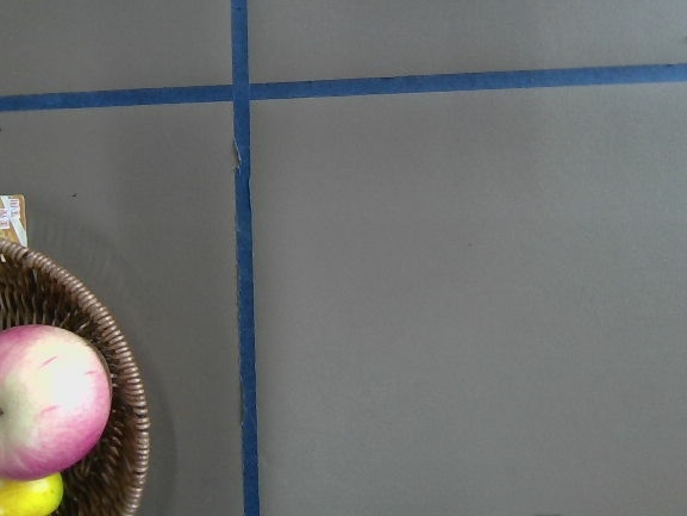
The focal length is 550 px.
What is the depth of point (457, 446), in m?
0.34
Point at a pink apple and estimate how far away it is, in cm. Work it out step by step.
Location: (26, 397)
Edge pixels: (27, 325), (27, 479)
Apparent size = 479 - 325 = 154 px
Physical size ≈ 7.7 cm
Distance from the camera = focal length * physical size / apparent size = 550 * 7.7 / 154 = 27.5 cm
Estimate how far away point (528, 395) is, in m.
0.33
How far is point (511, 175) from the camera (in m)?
0.32
